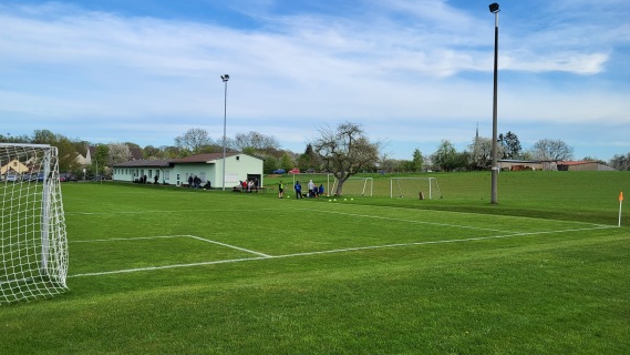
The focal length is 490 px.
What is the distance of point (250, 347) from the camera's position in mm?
4838

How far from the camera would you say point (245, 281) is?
8984 millimetres

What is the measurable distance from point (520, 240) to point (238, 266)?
9.52 m

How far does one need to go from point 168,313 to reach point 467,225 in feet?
53.5

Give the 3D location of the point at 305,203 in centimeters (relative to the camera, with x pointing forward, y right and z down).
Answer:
(3445, -70, 182)

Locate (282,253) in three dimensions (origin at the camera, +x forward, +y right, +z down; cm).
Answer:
(1305, -85, 200)

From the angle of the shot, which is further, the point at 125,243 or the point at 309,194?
the point at 309,194

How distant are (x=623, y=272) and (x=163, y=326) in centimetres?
777

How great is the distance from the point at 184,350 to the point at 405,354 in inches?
83.5

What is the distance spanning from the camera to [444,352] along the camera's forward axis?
189 inches

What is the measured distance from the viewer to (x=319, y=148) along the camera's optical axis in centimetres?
4486

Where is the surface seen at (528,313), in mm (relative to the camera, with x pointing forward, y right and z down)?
(6047, 2606, 1655)

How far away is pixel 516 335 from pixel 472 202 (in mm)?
28098

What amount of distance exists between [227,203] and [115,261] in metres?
21.6

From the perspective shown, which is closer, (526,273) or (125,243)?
(526,273)

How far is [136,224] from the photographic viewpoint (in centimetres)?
1946

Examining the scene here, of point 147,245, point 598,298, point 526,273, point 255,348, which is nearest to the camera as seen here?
point 255,348

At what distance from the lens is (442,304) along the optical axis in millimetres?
6335

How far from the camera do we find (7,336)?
17.0ft

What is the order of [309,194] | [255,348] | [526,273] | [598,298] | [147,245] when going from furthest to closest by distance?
1. [309,194]
2. [147,245]
3. [526,273]
4. [598,298]
5. [255,348]

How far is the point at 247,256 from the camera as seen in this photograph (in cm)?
1252

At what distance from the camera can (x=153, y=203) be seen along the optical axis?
107ft

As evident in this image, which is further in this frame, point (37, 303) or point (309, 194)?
point (309, 194)
